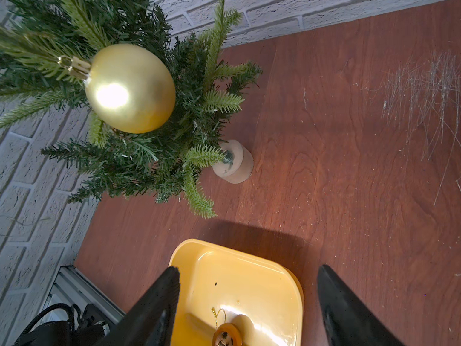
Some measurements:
Does the matte gold ball lie on the left-hand or right-hand side of the gripper?
a: left
b: right
a

Along the gripper's forward direction, how far do the fingertips have left to the matte gold ball?
a: 71 millimetres
b: 46 millimetres
c: 168 millimetres
d: 109 millimetres
a

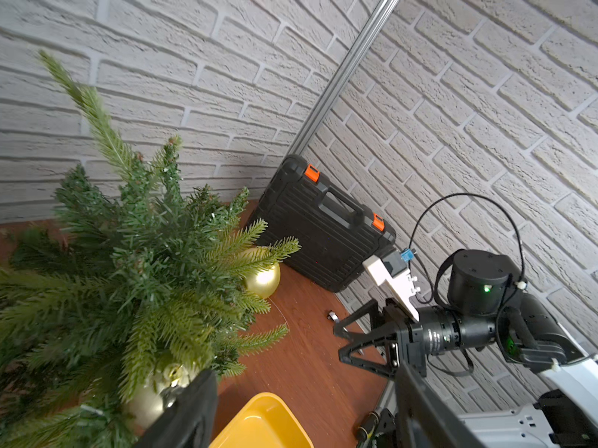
Does the matte gold bauble at x=262, y=282 lie on the left-hand or right-hand side of the gripper?
a: right
b: left
b

Along the gripper's forward direction, how far do the fingertips have left to the matte gold bauble at x=262, y=282?
a: 157 millimetres
b: 269 millimetres
c: 91 millimetres
d: 53 millimetres
a

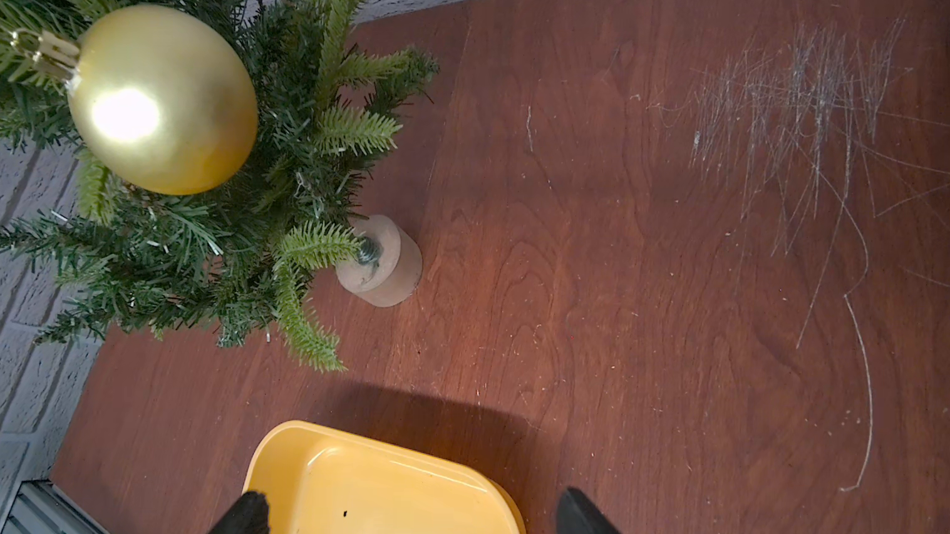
Does the matte gold ball lie on the left-hand or right-hand side of the gripper?
a: right
b: left
b

Along the gripper's forward direction, how far do the fingertips have left to the matte gold ball?
a: 73 millimetres
b: 41 millimetres
c: 23 millimetres
d: 130 millimetres
a

